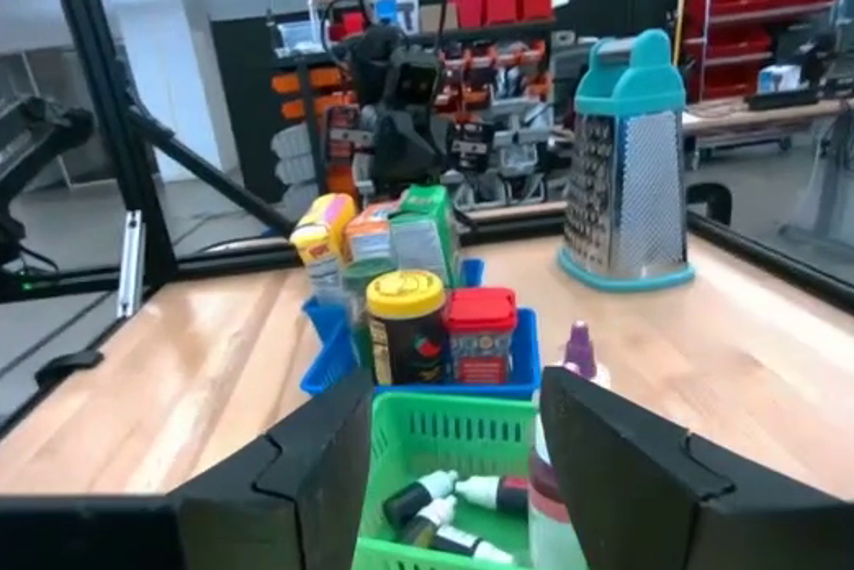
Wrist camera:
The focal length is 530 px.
**Question:** How far does the perforated metal grater at (624, 251) extend at its longest in m?
**Answer:** 0.237 m

**Question:** What width must the gripper clear to close on the perforated metal grater at (624, 251) in m?
**Answer:** 0.104 m

**Question:** From where the camera stands, is the perforated metal grater at (624, 251) or the nearly blue basket at (332, 326) closer?
**Answer:** The nearly blue basket

**Question:** Please give distance of the perforated metal grater at (624, 251) from the nearly blue basket at (332, 326). I need it in m.
**Answer:** 0.320 m

